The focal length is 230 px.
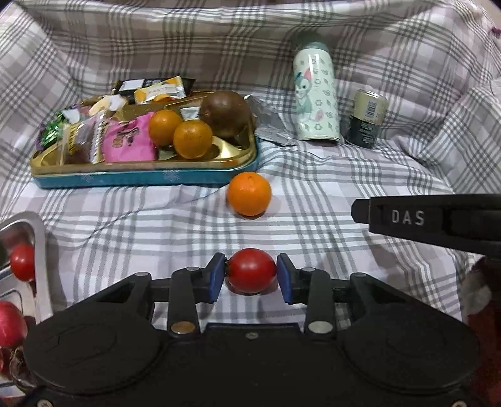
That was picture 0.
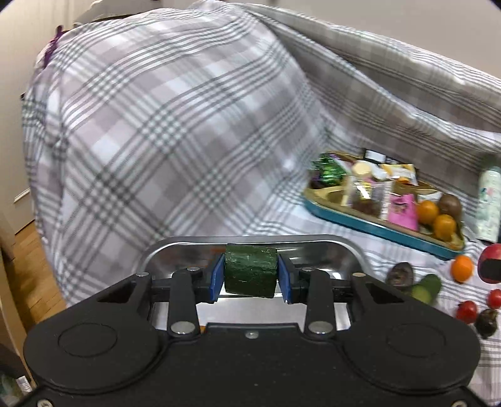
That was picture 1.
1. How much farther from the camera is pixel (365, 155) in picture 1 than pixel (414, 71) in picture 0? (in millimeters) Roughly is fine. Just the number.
163
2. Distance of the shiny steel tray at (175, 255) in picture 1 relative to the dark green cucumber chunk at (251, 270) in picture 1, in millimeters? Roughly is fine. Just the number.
145
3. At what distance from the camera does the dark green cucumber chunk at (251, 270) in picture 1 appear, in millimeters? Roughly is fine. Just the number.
133
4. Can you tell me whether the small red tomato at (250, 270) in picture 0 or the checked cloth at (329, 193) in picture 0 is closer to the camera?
small red tomato
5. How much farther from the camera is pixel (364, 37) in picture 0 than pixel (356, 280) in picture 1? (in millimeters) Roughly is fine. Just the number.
198
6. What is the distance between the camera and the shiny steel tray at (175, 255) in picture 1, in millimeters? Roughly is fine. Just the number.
249
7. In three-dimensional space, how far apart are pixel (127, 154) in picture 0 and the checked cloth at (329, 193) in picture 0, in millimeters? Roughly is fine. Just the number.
224
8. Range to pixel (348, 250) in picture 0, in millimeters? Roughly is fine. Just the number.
204
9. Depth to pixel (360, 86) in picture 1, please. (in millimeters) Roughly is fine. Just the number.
375
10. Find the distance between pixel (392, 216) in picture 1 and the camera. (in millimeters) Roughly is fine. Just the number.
303
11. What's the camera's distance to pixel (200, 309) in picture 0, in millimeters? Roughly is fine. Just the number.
151
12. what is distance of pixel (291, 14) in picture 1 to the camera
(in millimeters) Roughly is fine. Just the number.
365
